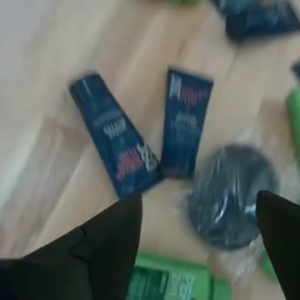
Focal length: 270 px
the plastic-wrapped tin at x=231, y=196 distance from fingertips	12.5 cm.
